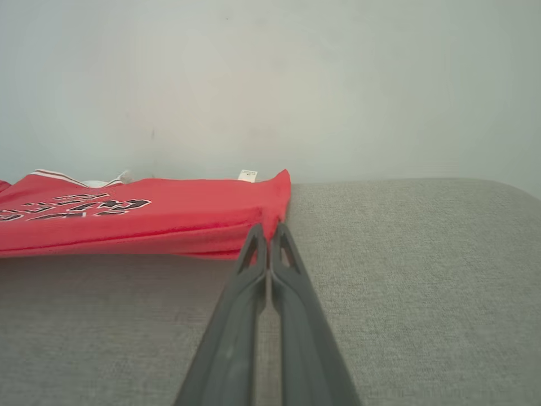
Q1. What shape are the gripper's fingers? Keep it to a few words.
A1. Long and tapering to narrow tips

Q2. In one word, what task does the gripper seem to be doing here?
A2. Folding

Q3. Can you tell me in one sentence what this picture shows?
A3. A dark two-fingered gripper reaches toward the edge of a red garment with black and white lettering, lying on a grey textured surface in front of a pale wall.

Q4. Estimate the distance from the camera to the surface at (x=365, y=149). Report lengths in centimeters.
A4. 49.6 centimeters.

